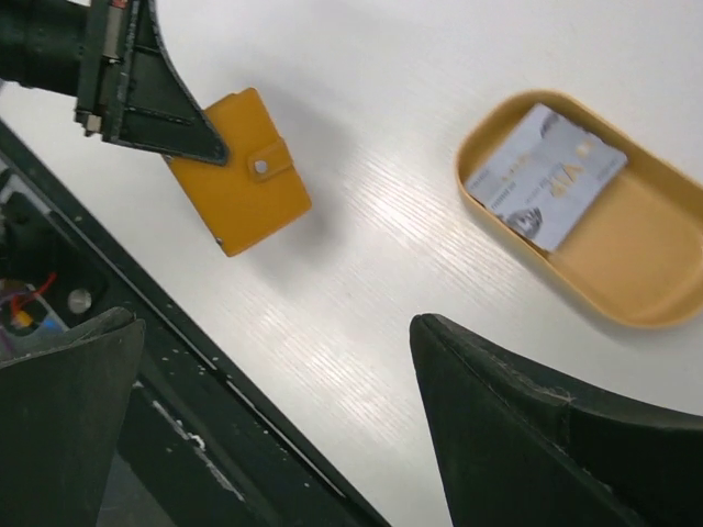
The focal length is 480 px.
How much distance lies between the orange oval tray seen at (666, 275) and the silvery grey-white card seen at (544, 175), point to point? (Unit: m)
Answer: Approximately 0.110 m.
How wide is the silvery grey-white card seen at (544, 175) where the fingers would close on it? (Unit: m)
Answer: Approximately 0.077 m.
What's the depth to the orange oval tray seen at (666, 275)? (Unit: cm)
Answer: Approximately 33.5 cm.
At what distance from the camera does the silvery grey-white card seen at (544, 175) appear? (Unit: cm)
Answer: Approximately 34.9 cm.
